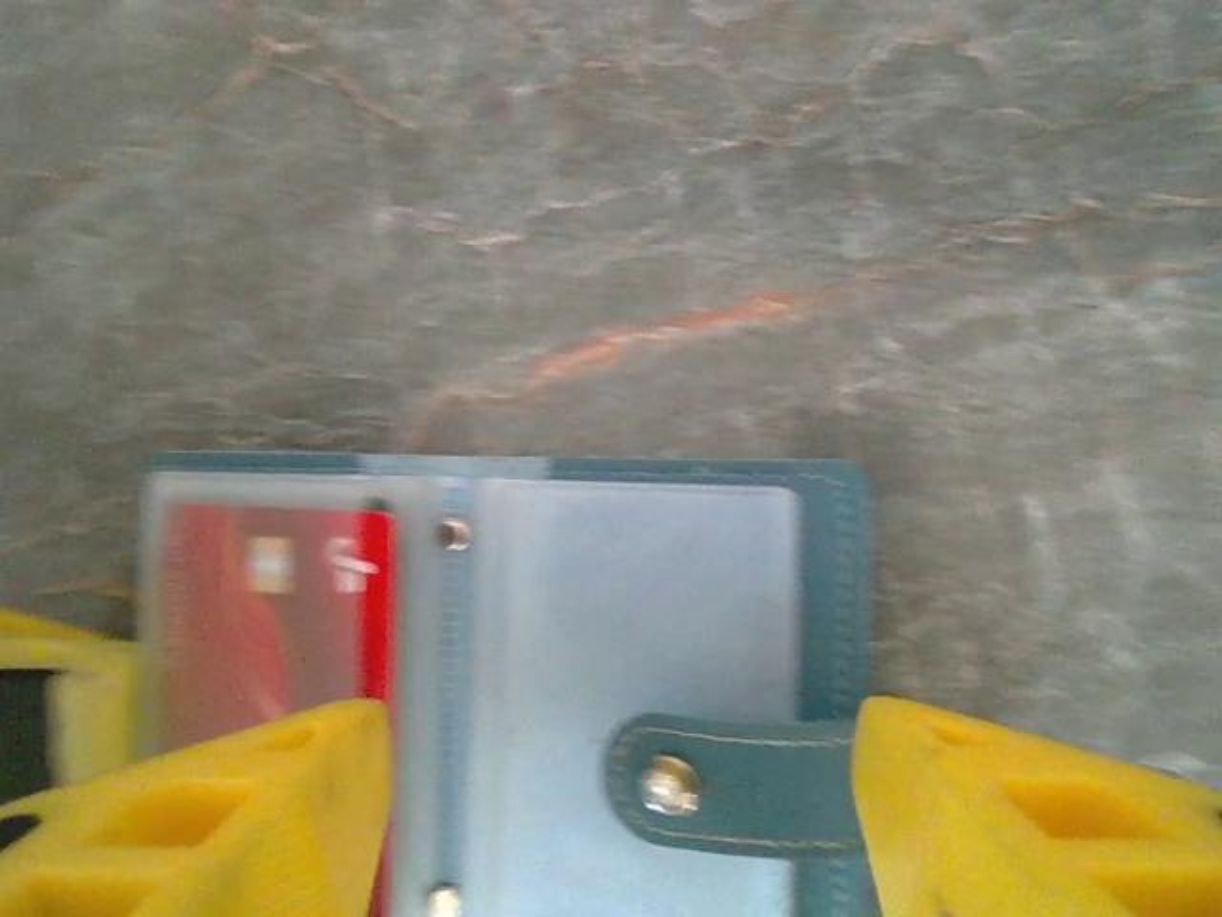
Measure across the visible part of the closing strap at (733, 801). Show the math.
True span ≈ 2.0 cm
Endpoints: (731, 854), (736, 724)
Span in pixels = √((736 - 731)² + (854 - 724)²) = 130 px
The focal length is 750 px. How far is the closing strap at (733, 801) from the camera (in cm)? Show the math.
Depth = focal length × true span / span in pixels = 750 × 2.0 / 130 = 11.5 cm
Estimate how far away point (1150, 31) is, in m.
0.123
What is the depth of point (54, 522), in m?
0.182
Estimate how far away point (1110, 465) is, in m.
0.122
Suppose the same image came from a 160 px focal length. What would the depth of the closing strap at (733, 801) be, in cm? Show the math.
Depth = focal length × true span / span in pixels = 160 × 2.0 / 130 = 2.5 cm
